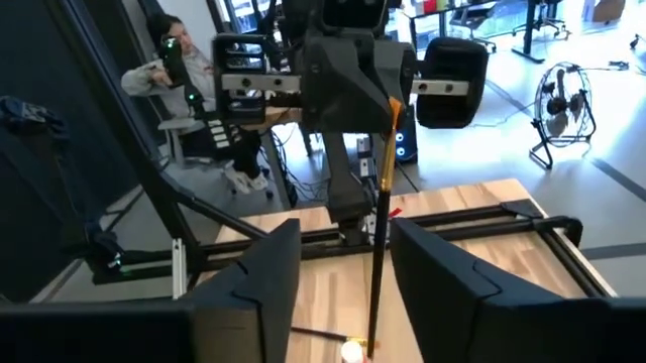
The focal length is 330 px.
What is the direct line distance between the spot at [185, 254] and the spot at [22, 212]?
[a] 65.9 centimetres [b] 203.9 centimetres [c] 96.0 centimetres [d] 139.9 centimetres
[b]
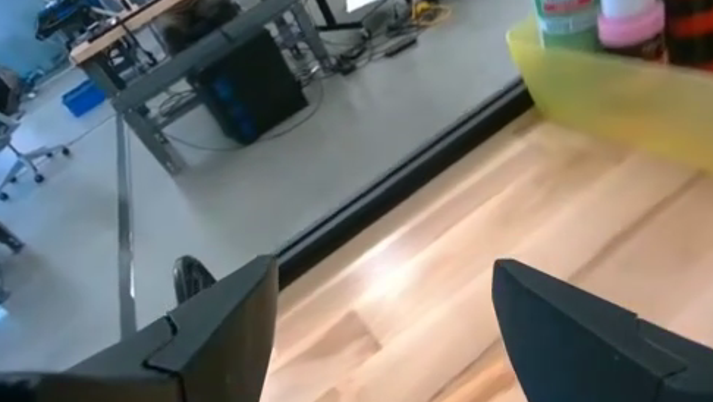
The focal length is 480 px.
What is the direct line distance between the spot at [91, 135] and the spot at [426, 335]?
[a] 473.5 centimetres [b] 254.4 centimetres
[a]
